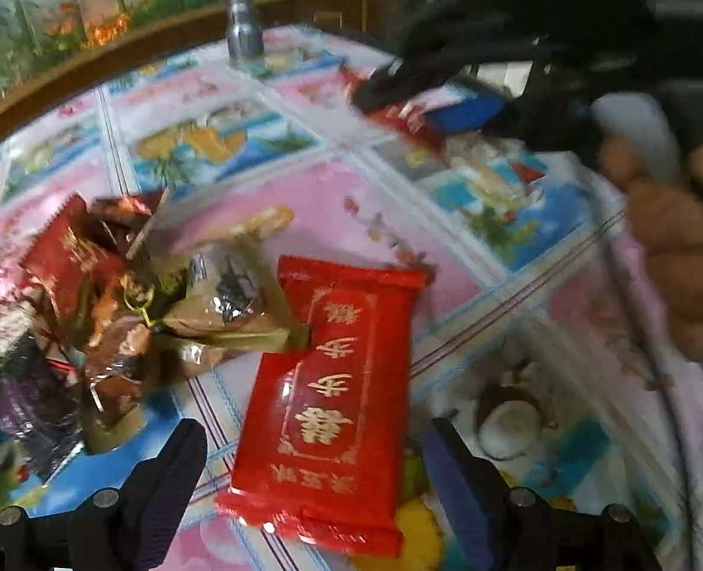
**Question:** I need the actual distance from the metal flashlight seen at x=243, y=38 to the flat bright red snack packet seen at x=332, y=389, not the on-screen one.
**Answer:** 44.8 cm

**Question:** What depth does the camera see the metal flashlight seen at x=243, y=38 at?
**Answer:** 37.1 cm

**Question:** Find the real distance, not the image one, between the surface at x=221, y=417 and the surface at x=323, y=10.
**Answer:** 143.9 cm

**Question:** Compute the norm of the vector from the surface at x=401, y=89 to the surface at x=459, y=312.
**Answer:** 10.2 cm

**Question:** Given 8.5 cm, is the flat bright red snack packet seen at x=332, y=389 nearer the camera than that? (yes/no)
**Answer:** no

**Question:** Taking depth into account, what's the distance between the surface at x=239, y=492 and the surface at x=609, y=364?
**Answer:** 17.1 cm

